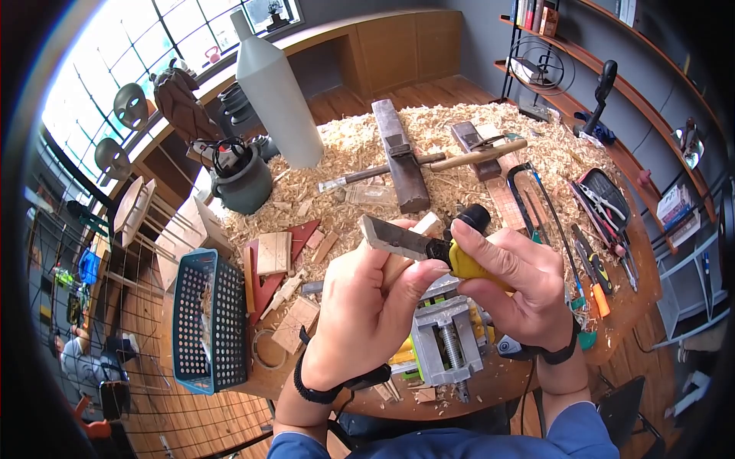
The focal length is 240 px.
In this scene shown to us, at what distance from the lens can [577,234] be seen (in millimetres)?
425

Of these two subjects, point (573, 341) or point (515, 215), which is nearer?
point (573, 341)

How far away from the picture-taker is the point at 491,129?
22.56 inches

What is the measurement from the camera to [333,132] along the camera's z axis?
2.046 ft

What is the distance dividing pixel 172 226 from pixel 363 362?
625mm

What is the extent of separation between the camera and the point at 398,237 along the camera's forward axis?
0.480 feet

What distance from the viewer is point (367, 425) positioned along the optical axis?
39.8cm

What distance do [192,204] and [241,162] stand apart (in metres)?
0.199

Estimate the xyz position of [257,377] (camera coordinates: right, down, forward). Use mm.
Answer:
(-257, 294, 376)

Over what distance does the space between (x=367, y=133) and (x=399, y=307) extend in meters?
0.538

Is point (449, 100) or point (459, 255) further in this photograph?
point (449, 100)

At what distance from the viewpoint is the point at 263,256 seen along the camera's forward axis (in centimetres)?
46.5

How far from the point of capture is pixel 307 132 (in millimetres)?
503

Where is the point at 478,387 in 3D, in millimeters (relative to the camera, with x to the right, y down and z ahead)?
(180, 275, 337)

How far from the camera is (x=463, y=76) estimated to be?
6.454ft

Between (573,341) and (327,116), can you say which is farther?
(327,116)

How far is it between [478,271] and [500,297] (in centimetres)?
2.9

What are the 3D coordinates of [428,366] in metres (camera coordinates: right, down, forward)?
(0.067, 0.179, 0.284)

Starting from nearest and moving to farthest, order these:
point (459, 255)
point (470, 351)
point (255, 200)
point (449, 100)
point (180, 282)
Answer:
1. point (459, 255)
2. point (470, 351)
3. point (180, 282)
4. point (255, 200)
5. point (449, 100)

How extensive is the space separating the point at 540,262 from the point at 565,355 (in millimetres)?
134

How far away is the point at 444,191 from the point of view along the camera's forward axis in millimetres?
485

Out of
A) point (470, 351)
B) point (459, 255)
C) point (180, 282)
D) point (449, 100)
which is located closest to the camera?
point (459, 255)

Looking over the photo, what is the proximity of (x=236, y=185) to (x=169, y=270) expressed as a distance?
0.276 metres
